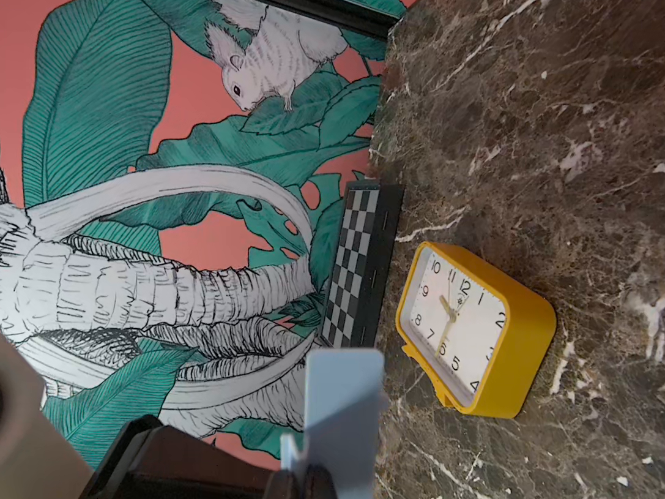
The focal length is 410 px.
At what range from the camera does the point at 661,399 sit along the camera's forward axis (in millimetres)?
250

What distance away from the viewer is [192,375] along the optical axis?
2.204 feet

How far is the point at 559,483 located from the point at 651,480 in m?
0.062

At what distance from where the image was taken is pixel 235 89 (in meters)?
0.669

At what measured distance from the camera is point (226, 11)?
2.167ft

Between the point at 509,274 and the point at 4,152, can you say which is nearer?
the point at 509,274

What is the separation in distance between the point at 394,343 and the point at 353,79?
439 millimetres

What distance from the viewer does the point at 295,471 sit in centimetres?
9.1

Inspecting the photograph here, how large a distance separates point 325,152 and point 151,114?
292mm

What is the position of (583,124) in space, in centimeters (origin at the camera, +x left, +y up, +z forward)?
(-18.4, 8.6, 32.5)

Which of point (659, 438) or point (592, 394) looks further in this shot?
point (592, 394)

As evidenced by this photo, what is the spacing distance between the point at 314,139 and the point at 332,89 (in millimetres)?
88

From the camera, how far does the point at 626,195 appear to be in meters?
0.287

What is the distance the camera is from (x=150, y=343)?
0.645m

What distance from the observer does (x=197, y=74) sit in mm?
649

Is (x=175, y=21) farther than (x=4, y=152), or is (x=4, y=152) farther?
(x=175, y=21)

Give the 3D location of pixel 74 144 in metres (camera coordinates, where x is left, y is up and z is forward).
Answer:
(0.395, 0.148, 0.592)

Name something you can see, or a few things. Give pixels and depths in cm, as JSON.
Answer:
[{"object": "blue cover", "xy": [343, 408], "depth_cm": 9.1}]
